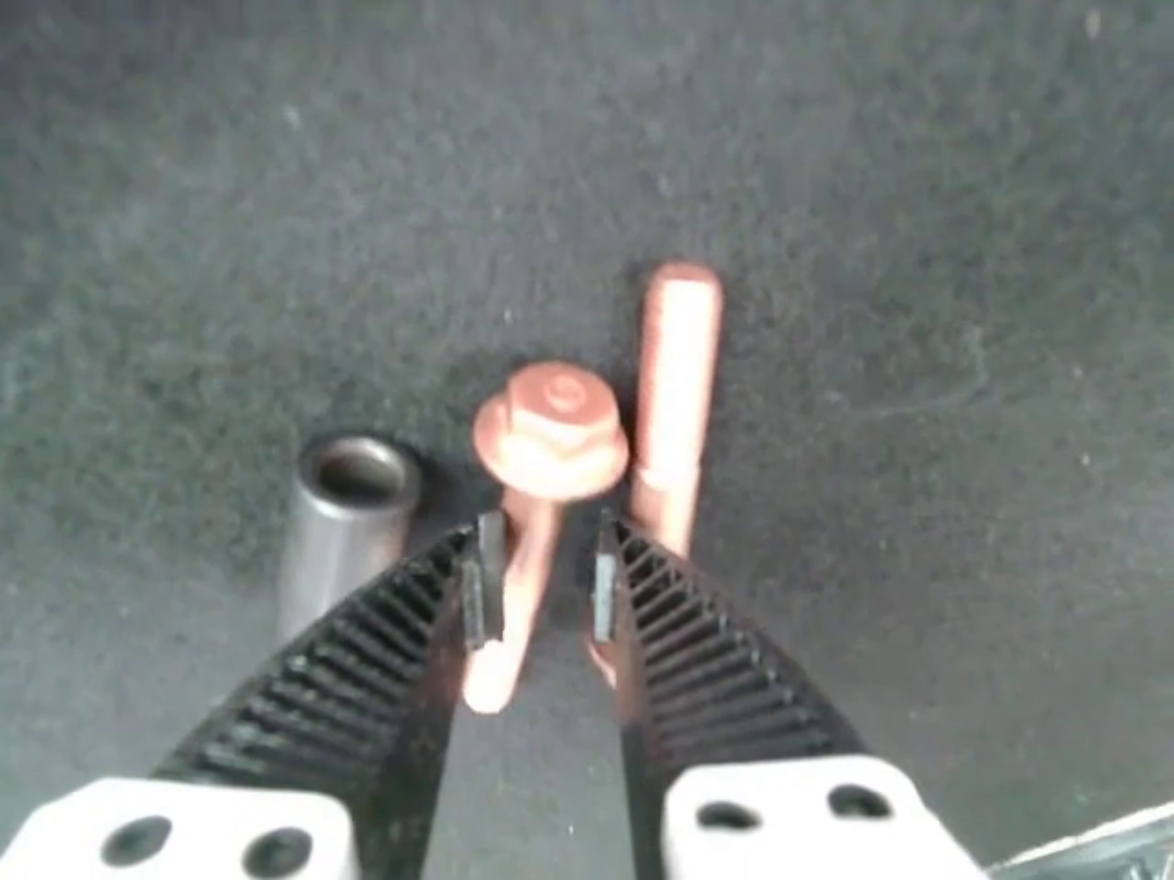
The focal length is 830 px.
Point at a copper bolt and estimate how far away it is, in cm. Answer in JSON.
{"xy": [549, 435], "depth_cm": 11.6}
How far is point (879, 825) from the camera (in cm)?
7.5
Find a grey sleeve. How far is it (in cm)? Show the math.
Location: (347, 525)
Opposite edges: (286, 532), (402, 549)
Size in pixels = √((402 - 286)² + (549 - 532)²) = 117 px
Physical size ≈ 1.7 cm
Distance = focal length × physical size / size in pixels = 830 × 1.7 / 117 = 12.1 cm
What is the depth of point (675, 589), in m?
0.110
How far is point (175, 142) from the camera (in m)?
0.100
